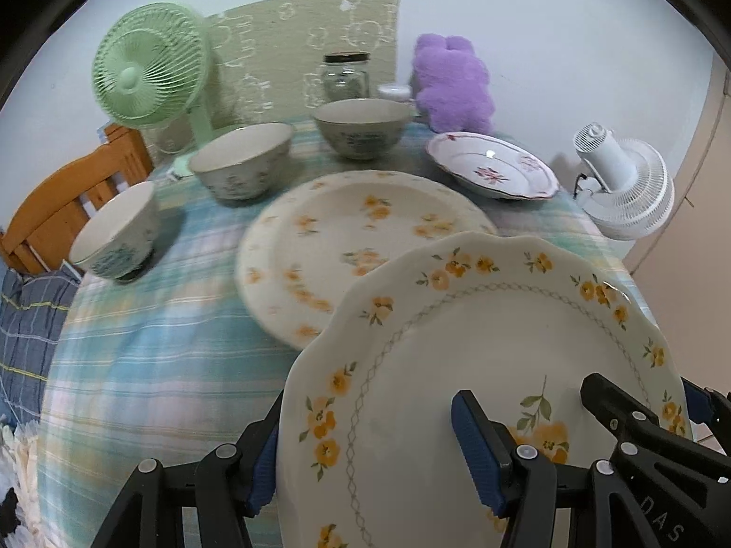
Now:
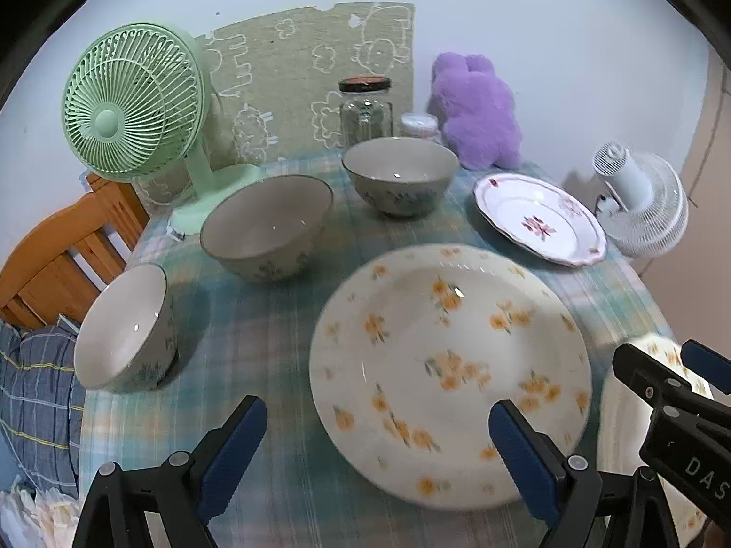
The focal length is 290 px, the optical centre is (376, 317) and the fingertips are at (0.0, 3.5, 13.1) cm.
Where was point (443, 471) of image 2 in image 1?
[323, 323]
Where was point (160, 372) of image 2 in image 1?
[136, 259]
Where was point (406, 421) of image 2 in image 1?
[313, 293]
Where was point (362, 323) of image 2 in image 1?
[294, 219]
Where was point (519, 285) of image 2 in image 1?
[445, 201]
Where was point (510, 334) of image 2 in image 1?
[429, 240]
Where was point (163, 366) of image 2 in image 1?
[139, 253]
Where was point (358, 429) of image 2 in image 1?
[263, 285]
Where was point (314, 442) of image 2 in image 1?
[237, 312]
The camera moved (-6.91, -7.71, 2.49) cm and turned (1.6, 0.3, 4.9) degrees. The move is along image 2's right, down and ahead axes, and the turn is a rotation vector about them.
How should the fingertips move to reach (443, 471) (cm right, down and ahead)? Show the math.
In image 1: (323, 323)
Lens distortion: too large to triangulate
Depth ≈ 14.5 cm
Right of the camera ≈ 3.8 cm
Down from the camera ≈ 8.7 cm
Offset = (right, down, depth) − fingertips = (3.8, 8.7, 14.5) − (0.0, 3.5, 13.1) = (3.8, 5.2, 1.4) cm
Is that point where the fingertips would close? no
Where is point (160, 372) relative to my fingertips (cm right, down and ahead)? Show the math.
In image 1: (136, 259)
Lens distortion: too large to triangulate
Depth ≈ 18.5 cm
Right of the camera ≈ -17.6 cm
Down from the camera ≈ 4.4 cm
Offset = (right, down, depth) − fingertips = (-17.6, 4.4, 18.5) − (0.0, 3.5, 13.1) = (-17.6, 0.9, 5.4) cm
Is that point where the fingertips would close? no
